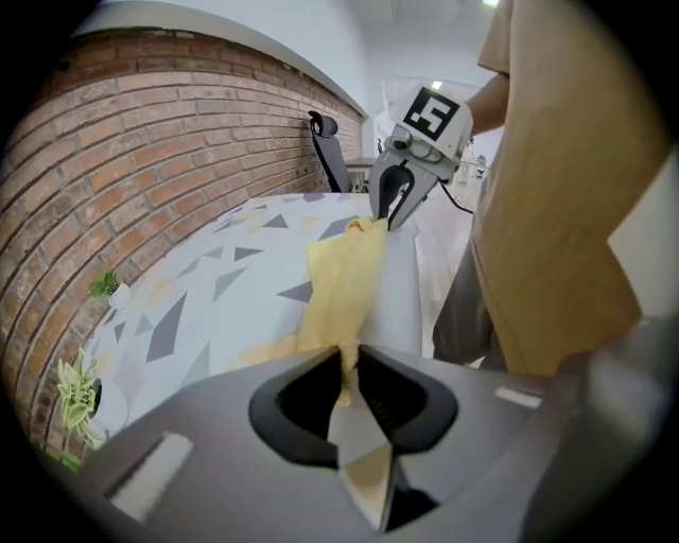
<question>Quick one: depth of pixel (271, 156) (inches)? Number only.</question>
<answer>24.7</answer>
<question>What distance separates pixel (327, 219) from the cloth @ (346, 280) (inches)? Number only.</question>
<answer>9.1</answer>
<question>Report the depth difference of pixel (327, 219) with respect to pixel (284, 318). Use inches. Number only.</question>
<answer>7.4</answer>
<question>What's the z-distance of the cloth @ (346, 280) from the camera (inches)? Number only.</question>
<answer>6.4</answer>
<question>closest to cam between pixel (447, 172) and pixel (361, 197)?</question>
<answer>pixel (447, 172)</answer>
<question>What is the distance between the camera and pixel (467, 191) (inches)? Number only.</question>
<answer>123.2</answer>
